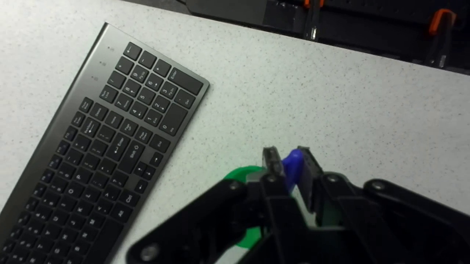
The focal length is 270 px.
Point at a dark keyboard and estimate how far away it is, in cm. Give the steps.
Location: (110, 154)
Edge pixels: (42, 137), (147, 195)
Apparent size = sqrt((147 - 42)**2 + (195 - 137)**2) = 120 px
Real size ~ 13.7 cm
Distance = focal length * real size / apparent size = 270 * 13.7 / 120 = 30.8 cm
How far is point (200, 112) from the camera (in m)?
0.331
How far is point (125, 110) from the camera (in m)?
0.317
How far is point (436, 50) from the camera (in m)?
0.400
